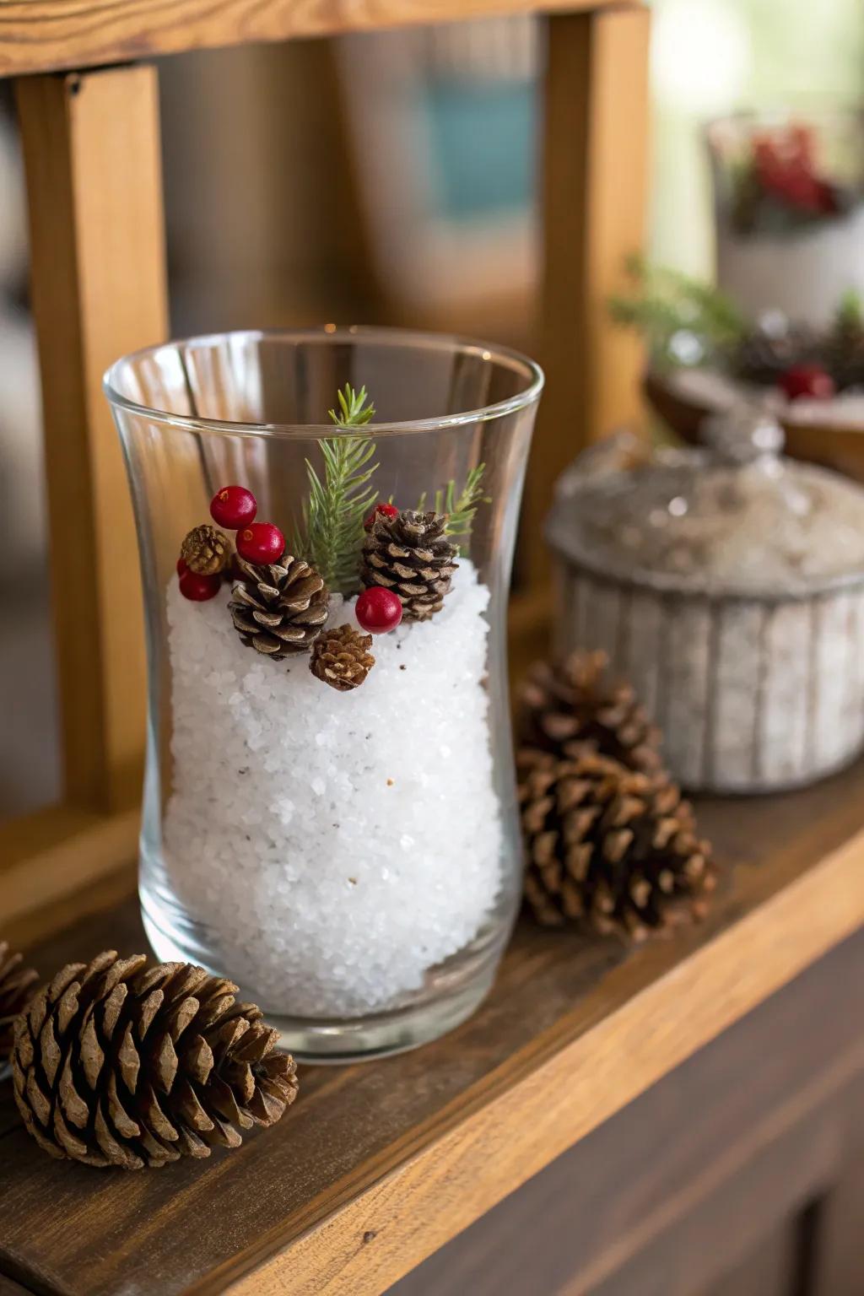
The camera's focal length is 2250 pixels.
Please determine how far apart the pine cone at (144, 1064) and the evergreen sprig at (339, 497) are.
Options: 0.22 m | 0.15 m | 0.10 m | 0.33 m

0.15 m

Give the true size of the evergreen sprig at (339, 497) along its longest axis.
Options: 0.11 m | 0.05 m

0.05 m

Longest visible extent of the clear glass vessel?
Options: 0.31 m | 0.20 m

0.20 m

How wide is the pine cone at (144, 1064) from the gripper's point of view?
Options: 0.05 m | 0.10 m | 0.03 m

0.05 m

